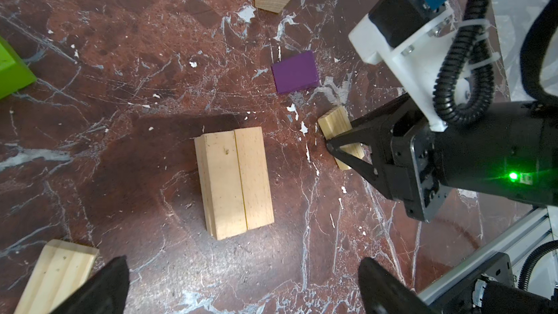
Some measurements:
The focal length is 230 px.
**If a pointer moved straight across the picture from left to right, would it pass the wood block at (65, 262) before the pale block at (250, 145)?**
yes

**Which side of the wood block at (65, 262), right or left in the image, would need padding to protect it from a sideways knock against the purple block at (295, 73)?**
right

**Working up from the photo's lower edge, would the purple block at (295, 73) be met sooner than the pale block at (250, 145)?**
no

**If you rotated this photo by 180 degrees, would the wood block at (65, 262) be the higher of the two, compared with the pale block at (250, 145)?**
yes

